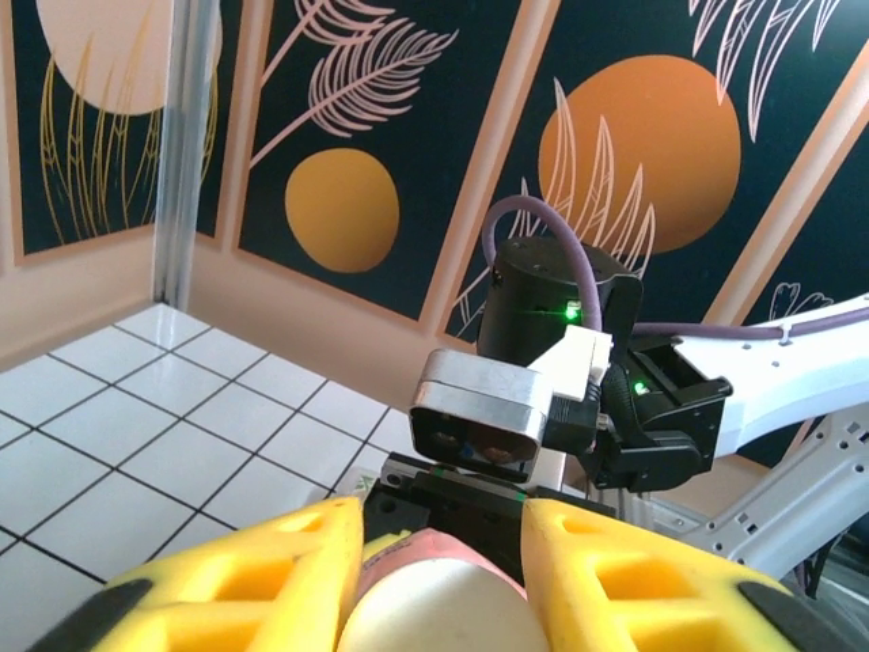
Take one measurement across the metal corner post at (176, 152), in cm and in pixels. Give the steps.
Physical size ≈ 5.6 cm
Endpoints: (161, 151), (202, 155)
Size in pixels = √((202 - 161)² + (155 - 151)²) = 41 px
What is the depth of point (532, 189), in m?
0.684
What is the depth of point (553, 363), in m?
0.177
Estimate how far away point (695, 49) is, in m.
0.581
